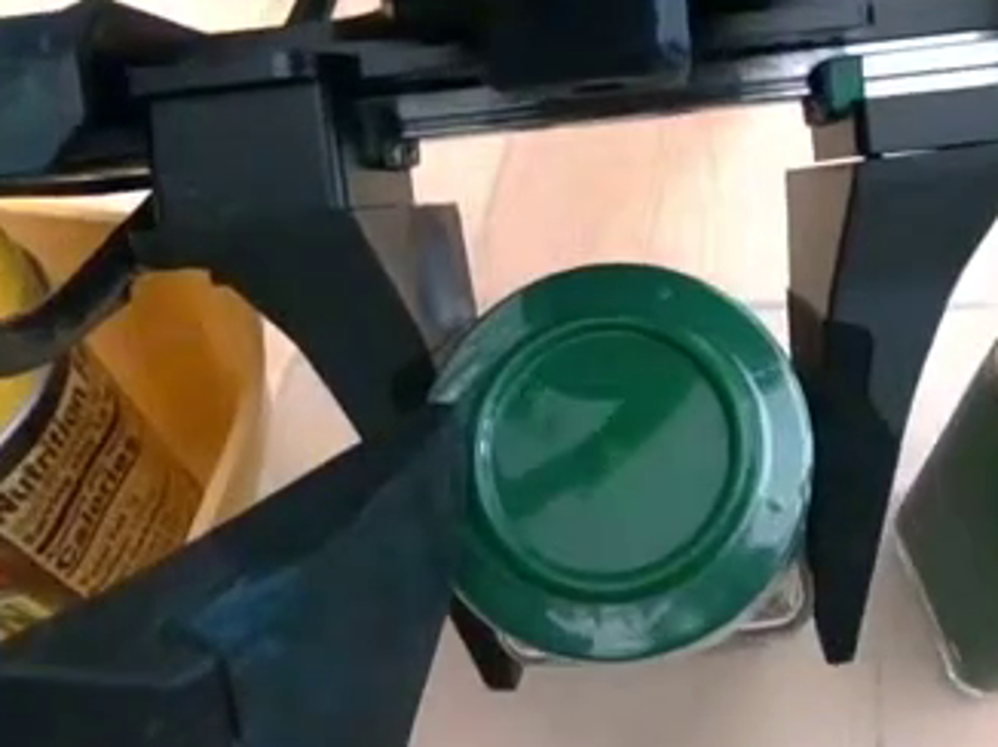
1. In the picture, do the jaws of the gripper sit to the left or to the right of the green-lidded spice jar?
right
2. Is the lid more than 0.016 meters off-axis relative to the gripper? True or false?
true
